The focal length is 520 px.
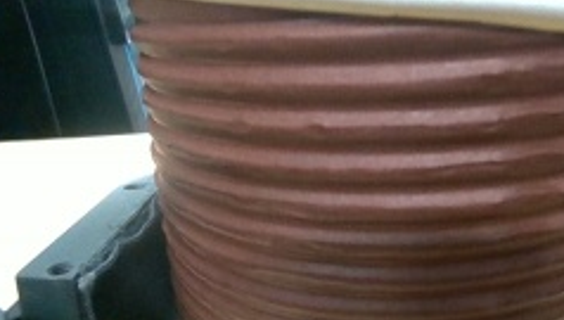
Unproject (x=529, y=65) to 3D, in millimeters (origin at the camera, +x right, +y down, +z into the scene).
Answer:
(23, -9, 45)

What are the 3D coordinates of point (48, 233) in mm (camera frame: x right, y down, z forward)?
(-135, 43, 322)

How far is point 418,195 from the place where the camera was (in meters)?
0.051

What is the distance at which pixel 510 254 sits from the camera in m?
0.053

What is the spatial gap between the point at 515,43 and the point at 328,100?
0.72 inches

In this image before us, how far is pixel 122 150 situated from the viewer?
0.428 meters

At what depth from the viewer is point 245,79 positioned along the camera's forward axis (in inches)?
2.08

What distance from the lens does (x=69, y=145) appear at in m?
0.457

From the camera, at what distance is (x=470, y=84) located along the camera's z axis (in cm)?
4.6

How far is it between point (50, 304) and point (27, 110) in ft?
4.932

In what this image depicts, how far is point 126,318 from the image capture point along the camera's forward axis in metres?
0.076

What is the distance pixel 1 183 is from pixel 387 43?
16.30 inches

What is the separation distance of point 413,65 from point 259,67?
1.5cm

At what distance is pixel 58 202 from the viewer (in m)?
0.358

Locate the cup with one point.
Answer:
(446,214)
